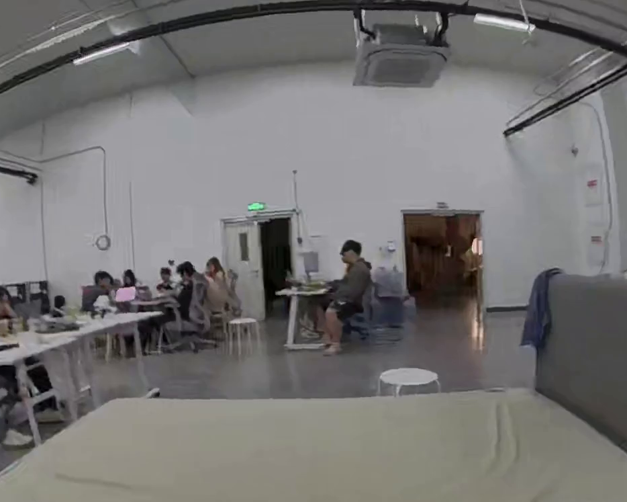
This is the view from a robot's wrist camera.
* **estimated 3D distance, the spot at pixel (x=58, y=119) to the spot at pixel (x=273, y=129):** 211.5 in.
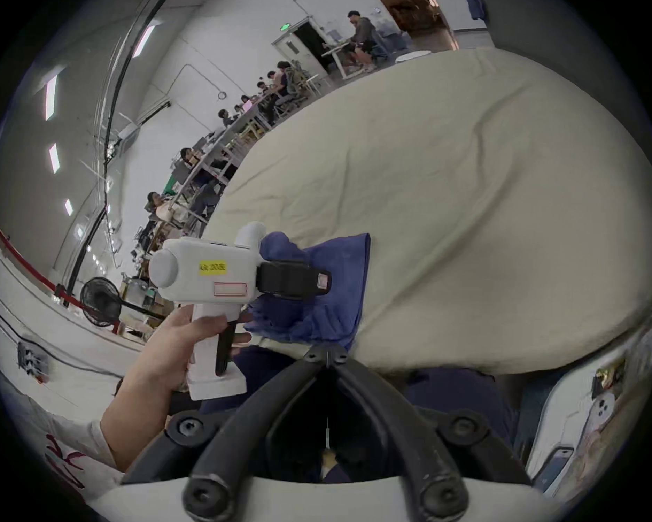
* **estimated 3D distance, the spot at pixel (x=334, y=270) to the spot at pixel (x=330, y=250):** 1.7 in.
